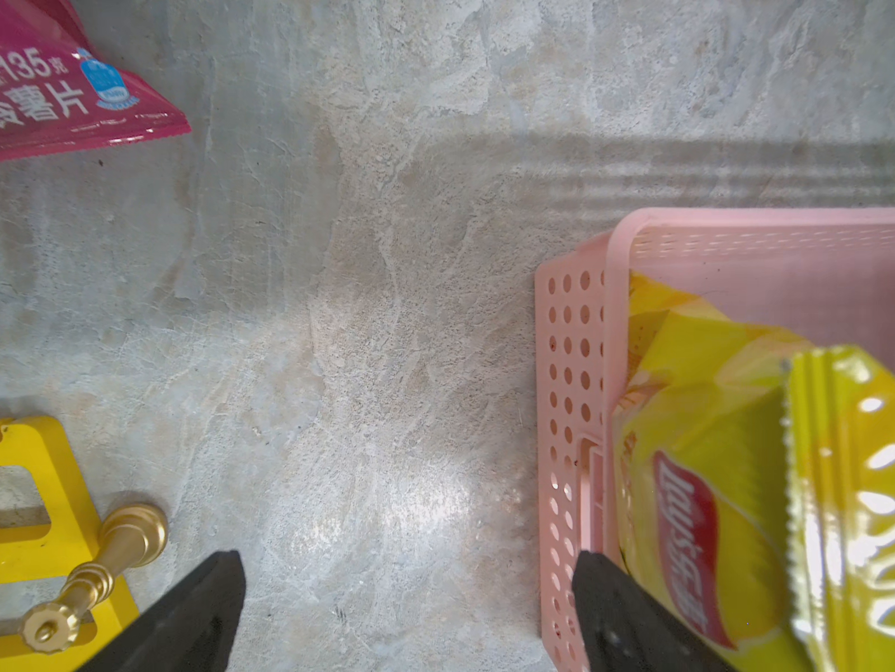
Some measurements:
[request] Counting everything to the gripper's right as seen by the camera, is the brass knob one of the things counted?
[reply] no
[request] Which side edge of the frame is the brass knob closest to: left or right?
[reply] left
